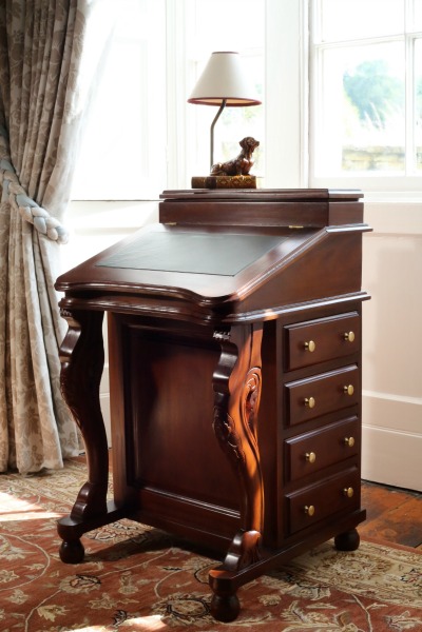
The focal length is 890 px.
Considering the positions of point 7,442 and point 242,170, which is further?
point 7,442

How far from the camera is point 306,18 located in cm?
406

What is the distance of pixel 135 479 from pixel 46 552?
411mm

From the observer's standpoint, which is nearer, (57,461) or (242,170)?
(242,170)

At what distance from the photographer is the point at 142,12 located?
15.0 feet

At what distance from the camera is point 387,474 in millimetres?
3936

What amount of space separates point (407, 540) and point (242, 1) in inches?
107

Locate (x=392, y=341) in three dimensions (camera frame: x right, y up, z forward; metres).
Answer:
(0.79, -0.11, 3.88)

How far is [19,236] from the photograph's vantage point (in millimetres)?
4176

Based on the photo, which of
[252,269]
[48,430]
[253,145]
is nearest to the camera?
[252,269]

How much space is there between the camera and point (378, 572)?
3021 millimetres

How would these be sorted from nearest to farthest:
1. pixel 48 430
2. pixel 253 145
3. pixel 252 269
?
pixel 252 269
pixel 253 145
pixel 48 430

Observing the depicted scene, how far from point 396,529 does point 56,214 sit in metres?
2.11

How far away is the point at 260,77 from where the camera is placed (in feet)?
14.6

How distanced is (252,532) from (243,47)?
265 cm

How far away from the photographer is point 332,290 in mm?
2990

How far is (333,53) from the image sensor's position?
4066 mm

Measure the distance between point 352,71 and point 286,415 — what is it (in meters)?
1.90

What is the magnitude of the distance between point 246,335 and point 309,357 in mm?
347

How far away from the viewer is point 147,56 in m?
4.63

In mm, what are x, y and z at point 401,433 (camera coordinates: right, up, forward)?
(830, -512, 3877)

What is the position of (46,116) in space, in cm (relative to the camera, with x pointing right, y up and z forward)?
(-75, 91, 407)

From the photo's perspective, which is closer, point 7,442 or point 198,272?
point 198,272
